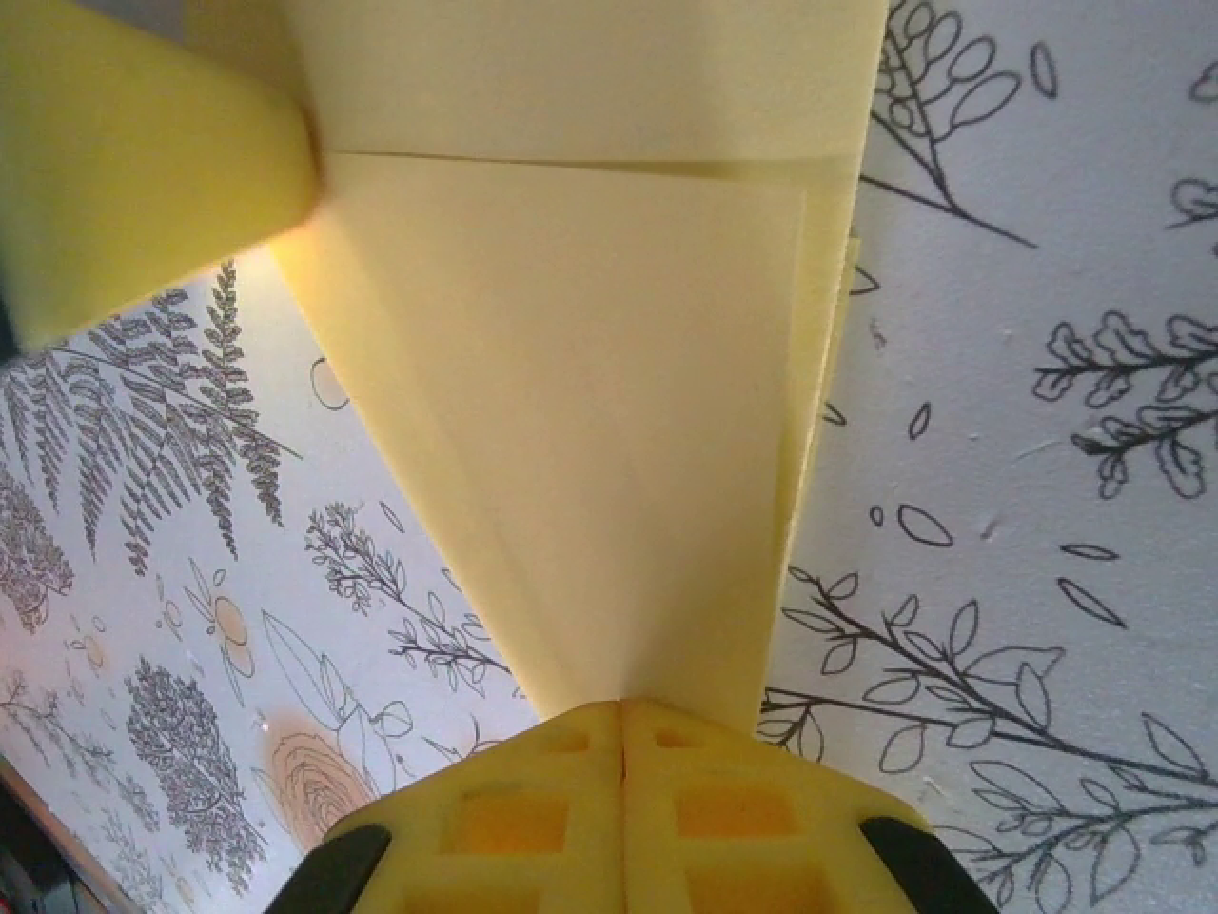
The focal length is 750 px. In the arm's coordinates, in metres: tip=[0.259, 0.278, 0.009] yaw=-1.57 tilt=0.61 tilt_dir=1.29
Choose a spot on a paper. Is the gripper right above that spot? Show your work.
Paper: pixel (590, 381)
Where the gripper would land: (629, 734)
Error right in the image ≈ -0.003 m
Error up in the image ≈ 0.045 m
Image right, in the arm's axes = (cos(yaw), sin(yaw)) = (cos(-1.57), sin(-1.57)) = (0.001, -1.000)
Image up, in the arm's axes = (-sin(yaw), cos(yaw)) = (1.000, 0.001)
Move = error right × image right + error up × image up = -0.003 × (0.001, -1.000) + 0.045 × (1.000, 0.001) = (0.045, 0.003) m
New position = tip + move = (0.259, 0.278) + (0.045, 0.003) = (0.304, 0.281) m
Distance to move = √(0.045² + 0.003²) = 0.045 m
Lined up (within 0.02 m)? 0.045 ≥ 0.02, so no
